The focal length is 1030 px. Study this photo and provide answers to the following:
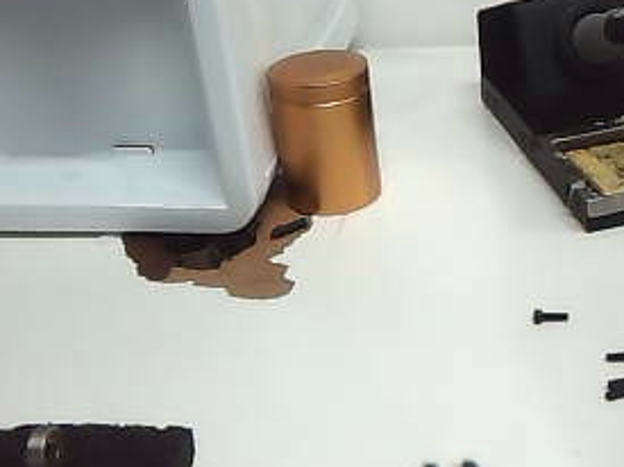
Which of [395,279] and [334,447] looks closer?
[334,447]

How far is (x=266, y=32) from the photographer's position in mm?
469

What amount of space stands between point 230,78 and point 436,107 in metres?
0.166

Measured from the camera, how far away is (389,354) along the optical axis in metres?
0.382

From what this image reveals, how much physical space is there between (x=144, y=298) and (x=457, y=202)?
0.146 meters

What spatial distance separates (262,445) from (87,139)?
22.5 centimetres

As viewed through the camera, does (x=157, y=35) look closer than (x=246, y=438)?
No

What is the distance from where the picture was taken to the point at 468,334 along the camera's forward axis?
38.7 centimetres

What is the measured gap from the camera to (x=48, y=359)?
1.338ft

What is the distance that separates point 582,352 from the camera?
1.208 ft

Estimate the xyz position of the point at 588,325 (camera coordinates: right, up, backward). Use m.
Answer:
(0.104, -0.035, -0.381)

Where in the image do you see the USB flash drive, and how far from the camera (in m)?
(44, 447), 0.306 m

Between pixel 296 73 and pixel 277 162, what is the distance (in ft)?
0.148

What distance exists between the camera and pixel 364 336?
39.4 centimetres

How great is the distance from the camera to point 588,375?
35.6 centimetres

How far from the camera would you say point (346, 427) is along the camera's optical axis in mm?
351

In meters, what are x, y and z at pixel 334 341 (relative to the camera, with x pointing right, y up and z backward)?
(0.009, -0.041, -0.394)

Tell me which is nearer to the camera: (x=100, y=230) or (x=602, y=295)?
(x=602, y=295)

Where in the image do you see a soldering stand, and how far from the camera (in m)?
(600, 112), 0.501 m

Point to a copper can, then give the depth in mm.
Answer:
(321, 132), 460 mm
